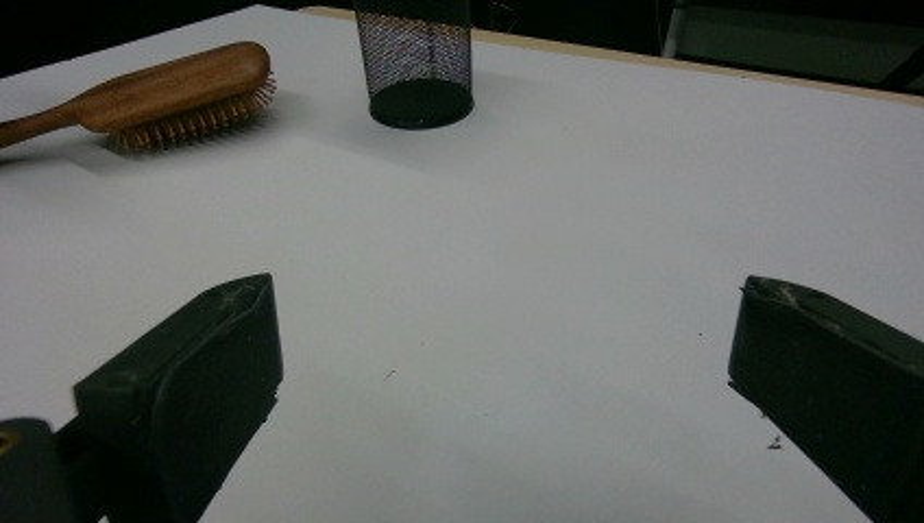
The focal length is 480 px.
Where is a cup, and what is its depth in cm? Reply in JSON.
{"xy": [415, 31], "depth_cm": 30.5}
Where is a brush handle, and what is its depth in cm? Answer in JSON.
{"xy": [25, 127], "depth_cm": 31.8}
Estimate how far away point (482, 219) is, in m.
0.266
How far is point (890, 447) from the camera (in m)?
0.065
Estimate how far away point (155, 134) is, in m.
0.328
